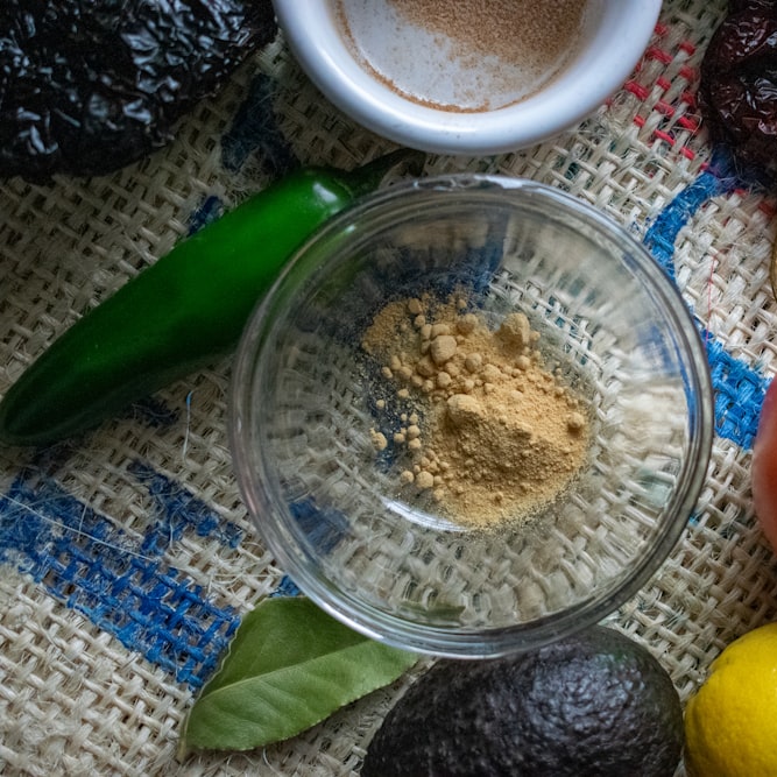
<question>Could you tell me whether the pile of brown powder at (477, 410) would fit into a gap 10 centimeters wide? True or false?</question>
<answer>True.</answer>
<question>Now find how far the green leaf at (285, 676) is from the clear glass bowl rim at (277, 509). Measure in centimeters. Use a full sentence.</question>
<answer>The distance separating the clear glass bowl rim at (277, 509) and the green leaf at (285, 676) is roughly 4.3 centimeters.</answer>
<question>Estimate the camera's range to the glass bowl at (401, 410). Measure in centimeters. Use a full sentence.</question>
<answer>Looking through the camera, the glass bowl at (401, 410) is about 38.3 centimeters away.</answer>
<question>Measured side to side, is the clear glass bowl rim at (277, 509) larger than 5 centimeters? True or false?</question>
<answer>True.</answer>
